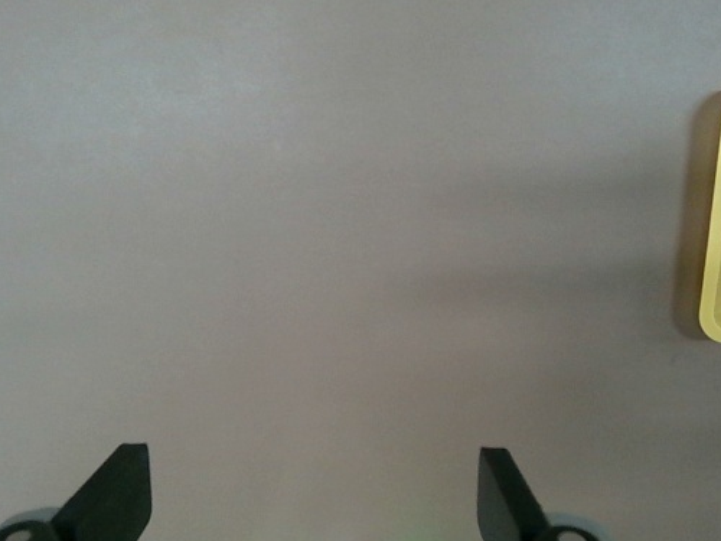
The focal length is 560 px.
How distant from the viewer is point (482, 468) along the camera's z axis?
0.481 feet

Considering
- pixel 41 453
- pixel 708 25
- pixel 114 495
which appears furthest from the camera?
pixel 41 453

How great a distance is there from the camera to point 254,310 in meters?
0.607

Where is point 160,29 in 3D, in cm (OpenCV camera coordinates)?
(-19.7, -23.7, 54.4)

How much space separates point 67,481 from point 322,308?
14.93 inches

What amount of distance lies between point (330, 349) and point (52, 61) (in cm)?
41.1

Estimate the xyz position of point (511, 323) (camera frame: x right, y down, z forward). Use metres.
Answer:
(0.162, 0.058, 0.606)

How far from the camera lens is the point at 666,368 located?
0.613m

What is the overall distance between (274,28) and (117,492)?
50.7 cm

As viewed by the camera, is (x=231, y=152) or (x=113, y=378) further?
(x=113, y=378)

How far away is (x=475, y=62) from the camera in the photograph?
0.548 m

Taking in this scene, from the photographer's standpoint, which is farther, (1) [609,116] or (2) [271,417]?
(2) [271,417]

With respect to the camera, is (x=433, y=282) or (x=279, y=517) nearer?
(x=433, y=282)

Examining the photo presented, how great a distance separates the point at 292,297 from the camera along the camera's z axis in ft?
1.978

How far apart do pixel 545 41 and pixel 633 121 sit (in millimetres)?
120

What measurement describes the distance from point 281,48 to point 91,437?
19.19 inches

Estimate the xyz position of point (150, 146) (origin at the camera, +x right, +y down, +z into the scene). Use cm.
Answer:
(-21.6, -12.8, 57.0)

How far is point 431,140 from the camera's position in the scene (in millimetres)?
565

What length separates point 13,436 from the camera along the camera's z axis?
646 millimetres

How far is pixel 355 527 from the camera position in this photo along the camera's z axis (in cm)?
66.3

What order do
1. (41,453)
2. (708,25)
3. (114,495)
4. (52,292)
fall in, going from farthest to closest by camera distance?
(41,453) → (52,292) → (708,25) → (114,495)

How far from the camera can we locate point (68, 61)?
1.811 ft

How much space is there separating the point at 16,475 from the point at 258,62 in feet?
1.835
